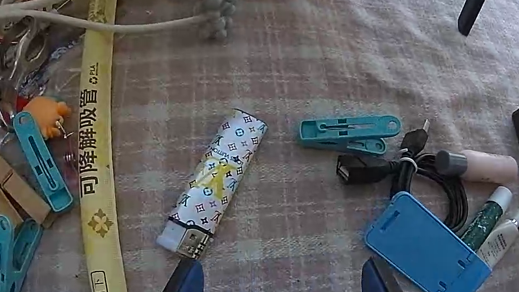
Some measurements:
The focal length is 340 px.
(1) For the teal clothespin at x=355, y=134 to end up at the patterned lighter, does it shift right or left?
Solution: Left.
(2) Do you think the patterned lighter is narrow enough for the gripper fingers if they open to 2 in?
Solution: Yep.
